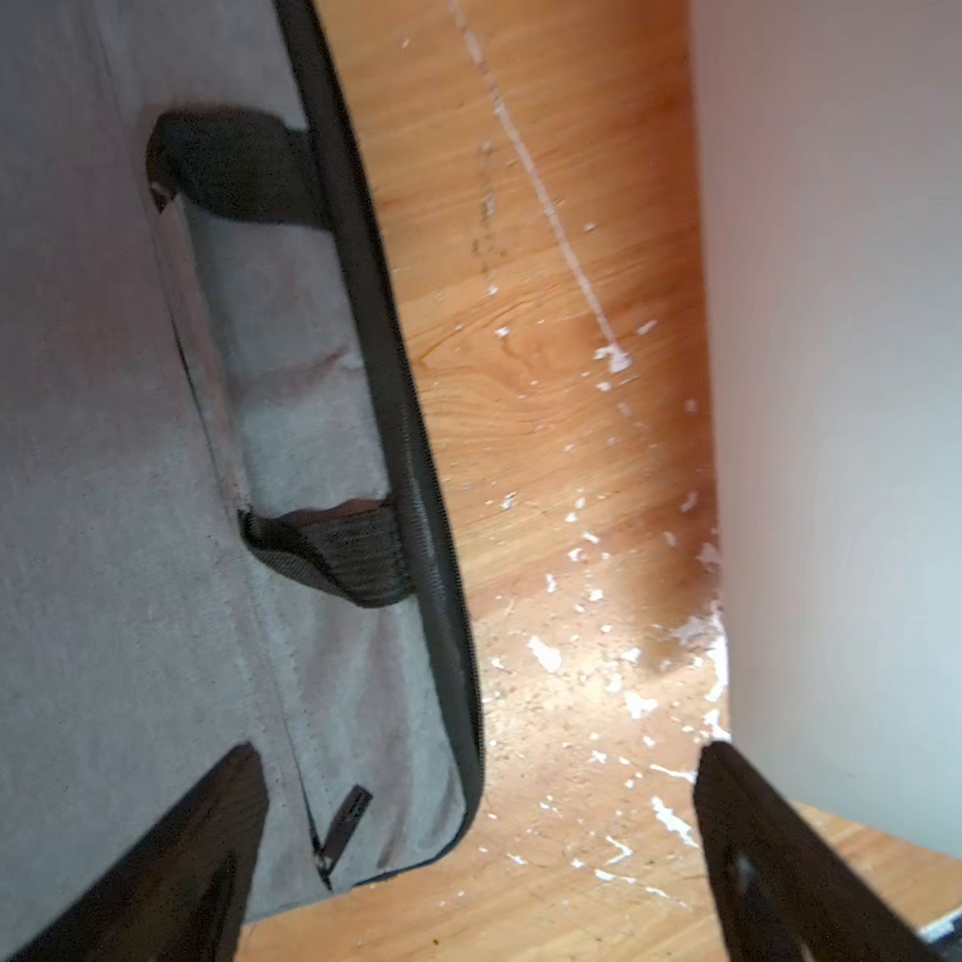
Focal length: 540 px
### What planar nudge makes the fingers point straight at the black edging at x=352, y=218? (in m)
0.046 to the left / 0.075 up

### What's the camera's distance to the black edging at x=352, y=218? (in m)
0.206

